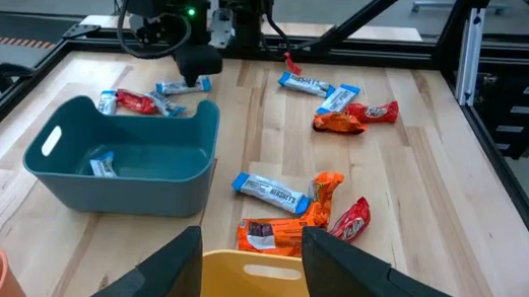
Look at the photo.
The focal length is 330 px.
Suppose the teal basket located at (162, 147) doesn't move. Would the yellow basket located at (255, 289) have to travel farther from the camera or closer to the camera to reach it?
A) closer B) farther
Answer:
B) farther
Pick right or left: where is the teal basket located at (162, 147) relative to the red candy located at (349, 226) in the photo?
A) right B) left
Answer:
B) left
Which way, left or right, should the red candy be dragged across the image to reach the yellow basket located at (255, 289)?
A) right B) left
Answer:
B) left
